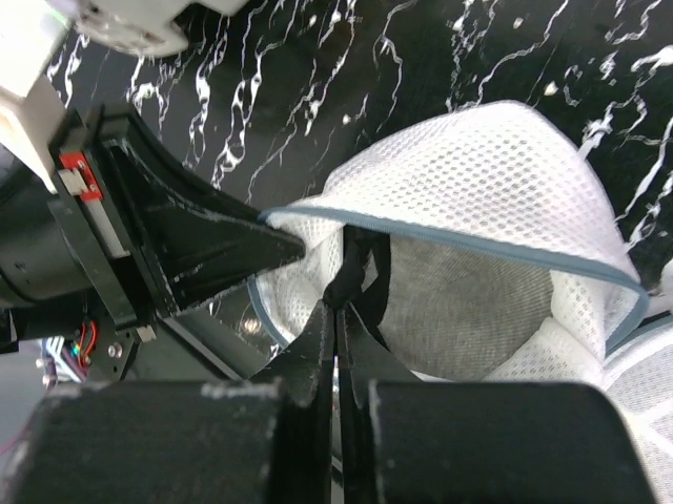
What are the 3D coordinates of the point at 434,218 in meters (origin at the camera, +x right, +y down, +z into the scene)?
(0.038, -0.015, 0.165)

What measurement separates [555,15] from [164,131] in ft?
1.108

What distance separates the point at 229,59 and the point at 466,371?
1.049ft

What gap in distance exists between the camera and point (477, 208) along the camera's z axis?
6.37 inches

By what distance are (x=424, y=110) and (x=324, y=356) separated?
0.229m

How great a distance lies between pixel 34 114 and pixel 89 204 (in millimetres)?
36

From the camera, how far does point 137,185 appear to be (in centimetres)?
17.7

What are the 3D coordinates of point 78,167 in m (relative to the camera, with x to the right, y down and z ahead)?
(-0.099, -0.034, 0.154)

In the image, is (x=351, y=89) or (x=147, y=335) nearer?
(x=147, y=335)

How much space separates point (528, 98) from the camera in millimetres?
248

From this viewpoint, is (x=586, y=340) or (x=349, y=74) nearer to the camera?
(x=586, y=340)

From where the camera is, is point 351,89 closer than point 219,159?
Yes

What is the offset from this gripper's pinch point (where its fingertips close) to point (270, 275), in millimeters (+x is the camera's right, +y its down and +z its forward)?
(-39, -8, 93)

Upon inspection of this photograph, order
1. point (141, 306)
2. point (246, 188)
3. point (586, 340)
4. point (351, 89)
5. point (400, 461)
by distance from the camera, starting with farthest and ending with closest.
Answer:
point (246, 188) > point (351, 89) > point (141, 306) > point (586, 340) > point (400, 461)

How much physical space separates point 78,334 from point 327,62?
0.367 meters

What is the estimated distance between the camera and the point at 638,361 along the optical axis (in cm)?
21.2

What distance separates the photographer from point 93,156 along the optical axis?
0.505ft

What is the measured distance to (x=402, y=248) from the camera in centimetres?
27.0

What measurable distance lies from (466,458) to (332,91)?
0.315 m

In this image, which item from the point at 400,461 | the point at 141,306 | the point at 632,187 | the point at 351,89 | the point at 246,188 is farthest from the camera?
the point at 246,188

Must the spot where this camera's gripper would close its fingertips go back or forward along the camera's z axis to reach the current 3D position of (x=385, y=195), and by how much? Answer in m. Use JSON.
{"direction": "forward", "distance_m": 0.028}

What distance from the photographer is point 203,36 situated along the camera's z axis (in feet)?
1.237

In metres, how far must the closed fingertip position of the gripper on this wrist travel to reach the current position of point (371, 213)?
0.049

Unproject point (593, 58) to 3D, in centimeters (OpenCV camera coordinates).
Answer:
(14.5, -11.4, 23.3)

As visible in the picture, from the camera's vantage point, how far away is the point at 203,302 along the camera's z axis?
22.7 centimetres

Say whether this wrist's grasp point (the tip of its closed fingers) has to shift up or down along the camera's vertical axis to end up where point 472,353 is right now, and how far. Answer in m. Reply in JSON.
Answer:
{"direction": "down", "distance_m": 0.038}

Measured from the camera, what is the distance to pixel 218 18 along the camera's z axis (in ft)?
1.212
